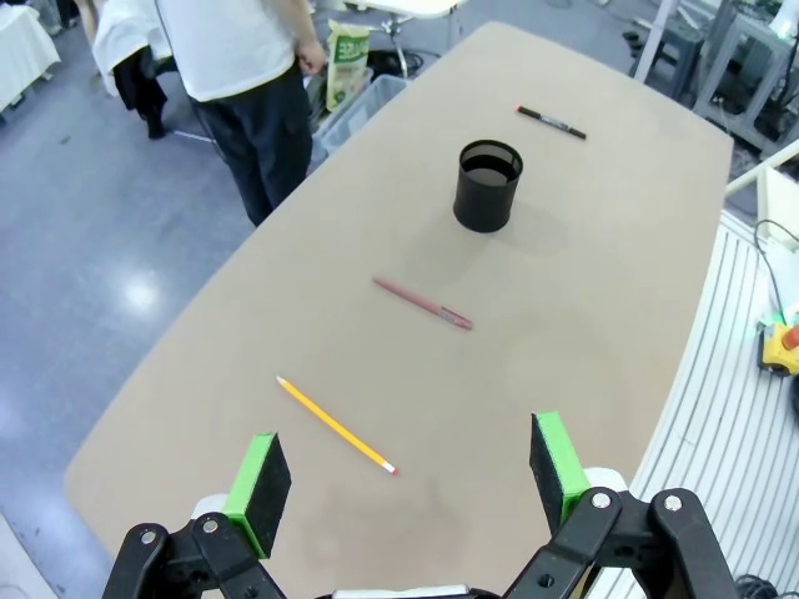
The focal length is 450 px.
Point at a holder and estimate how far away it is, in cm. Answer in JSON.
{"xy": [487, 186], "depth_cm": 53.4}
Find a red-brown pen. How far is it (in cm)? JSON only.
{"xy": [423, 303], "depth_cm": 57.2}
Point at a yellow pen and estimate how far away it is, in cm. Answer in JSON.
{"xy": [335, 426], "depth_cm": 50.4}
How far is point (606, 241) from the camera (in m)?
0.61
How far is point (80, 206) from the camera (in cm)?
190.3
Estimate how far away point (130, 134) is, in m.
2.12
